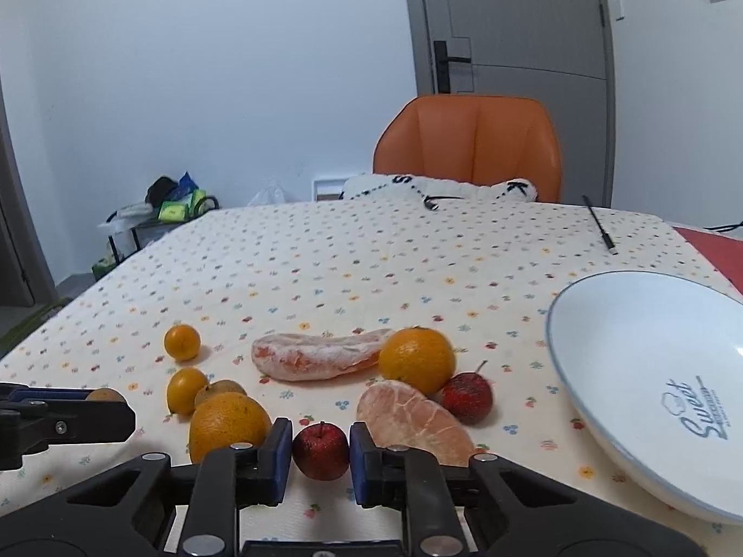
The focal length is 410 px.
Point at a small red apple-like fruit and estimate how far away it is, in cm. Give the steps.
Position in the image: (319, 450)
Edge pixels: (320, 422), (320, 480)
Size in pixels = 480 - 422 = 58 px
True size ≈ 1.9 cm
Distance from the camera = focal length · true size / size in pixels = 410 · 1.9 / 58 = 13.4 cm
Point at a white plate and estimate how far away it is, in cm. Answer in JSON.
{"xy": [648, 352], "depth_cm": 19.7}
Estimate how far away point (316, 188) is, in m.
1.779
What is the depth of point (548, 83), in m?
1.265
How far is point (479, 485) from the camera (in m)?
0.078
